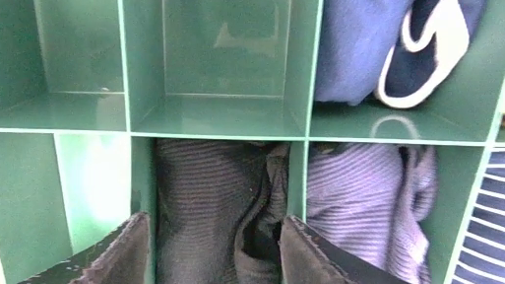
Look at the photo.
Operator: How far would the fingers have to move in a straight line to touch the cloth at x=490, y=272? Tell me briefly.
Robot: The gap from the gripper tips to the cloth at x=490, y=272 is around 108 millimeters.
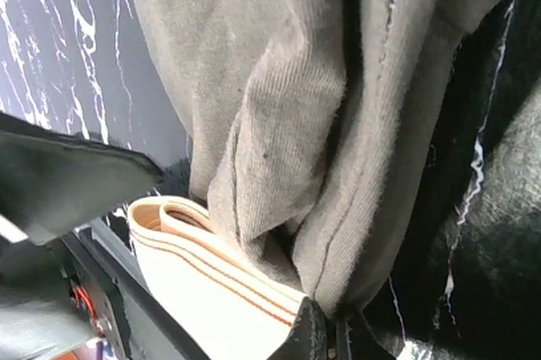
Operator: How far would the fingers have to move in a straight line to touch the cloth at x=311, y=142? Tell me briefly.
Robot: The gap from the gripper tips to the cloth at x=311, y=142 is around 59 millimeters.
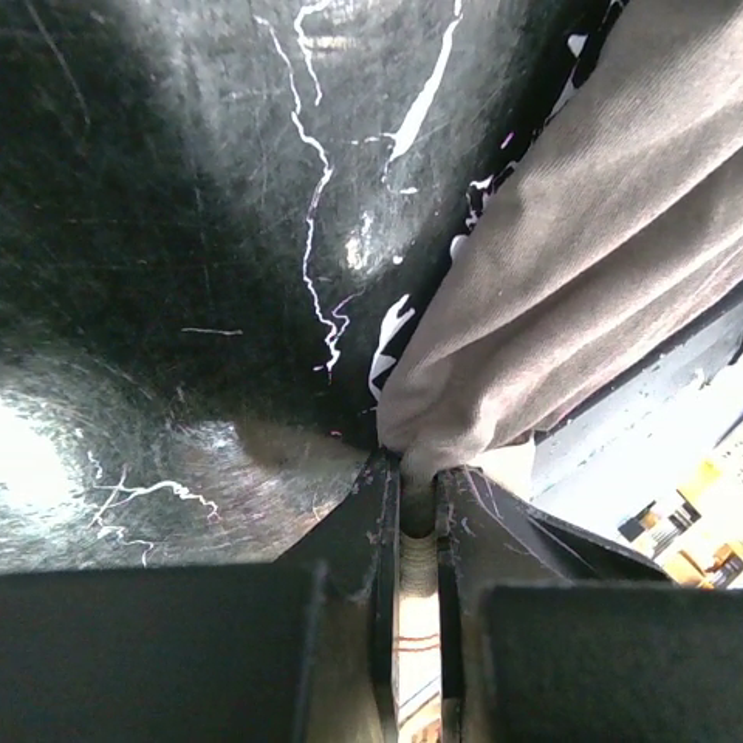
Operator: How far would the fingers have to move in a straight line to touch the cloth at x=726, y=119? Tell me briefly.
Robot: The gap from the gripper tips to the cloth at x=726, y=119 is around 97 millimeters.
